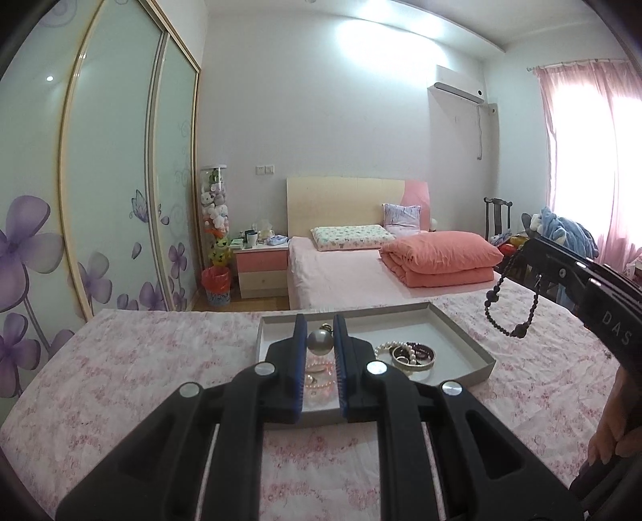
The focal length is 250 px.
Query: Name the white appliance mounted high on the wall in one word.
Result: Conditioner
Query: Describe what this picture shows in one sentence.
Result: A gripper reaches over a shallow tray of jewellery on a floral-covered surface in a bedroom, with a bed and a sliding wardrobe behind.
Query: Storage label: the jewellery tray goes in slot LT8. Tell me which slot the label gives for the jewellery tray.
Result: The label gives slot LT8.
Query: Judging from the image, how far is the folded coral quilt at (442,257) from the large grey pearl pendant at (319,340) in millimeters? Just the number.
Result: 1311
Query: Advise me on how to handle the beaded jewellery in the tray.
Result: Lift gently, without pulling the strands.
